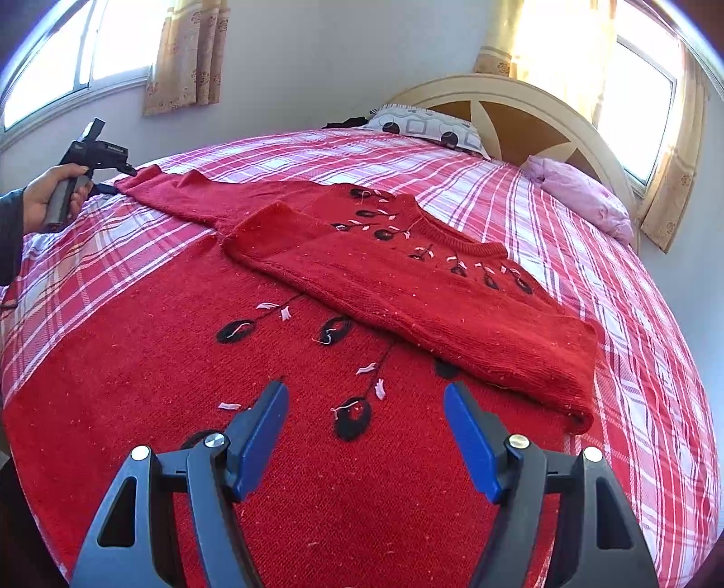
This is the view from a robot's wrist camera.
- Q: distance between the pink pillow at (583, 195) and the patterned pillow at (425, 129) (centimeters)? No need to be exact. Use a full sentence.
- The Euclidean distance from the pink pillow at (583, 195) to the patterned pillow at (425, 129) measures 76 cm.
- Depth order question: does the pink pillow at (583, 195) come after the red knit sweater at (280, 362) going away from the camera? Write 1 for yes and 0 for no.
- 1
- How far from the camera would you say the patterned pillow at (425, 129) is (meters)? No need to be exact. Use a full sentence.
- The patterned pillow at (425, 129) sits 1.05 m from the camera.
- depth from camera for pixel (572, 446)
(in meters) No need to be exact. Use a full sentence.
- The distance from the camera to pixel (572, 446) is 0.15 m.
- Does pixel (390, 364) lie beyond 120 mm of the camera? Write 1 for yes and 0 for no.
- 1
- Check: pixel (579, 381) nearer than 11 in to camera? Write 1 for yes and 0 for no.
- 1
